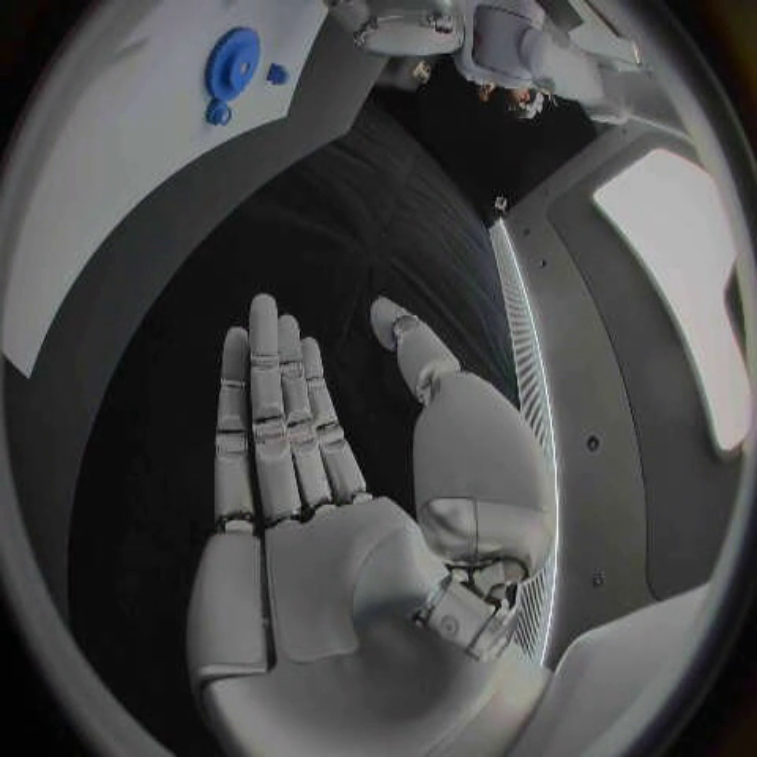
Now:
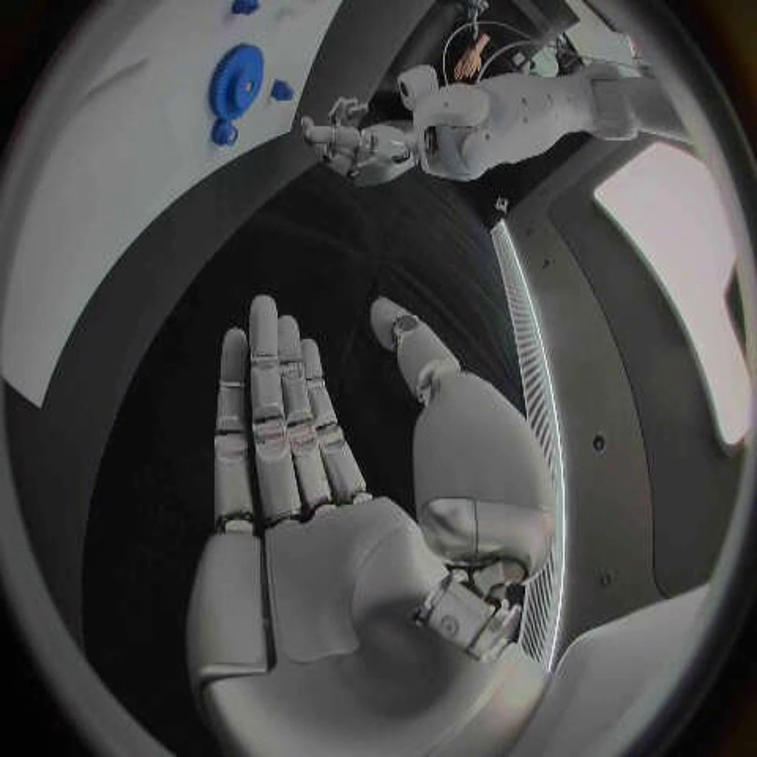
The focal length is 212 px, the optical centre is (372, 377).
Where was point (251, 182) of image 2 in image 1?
[246, 165]
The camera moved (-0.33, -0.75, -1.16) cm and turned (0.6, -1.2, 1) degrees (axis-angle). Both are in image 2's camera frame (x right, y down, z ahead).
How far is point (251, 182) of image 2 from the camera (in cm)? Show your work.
In image 1: (246, 165)
Lens distortion: too large to triangulate
Depth ≈ 23.4 cm
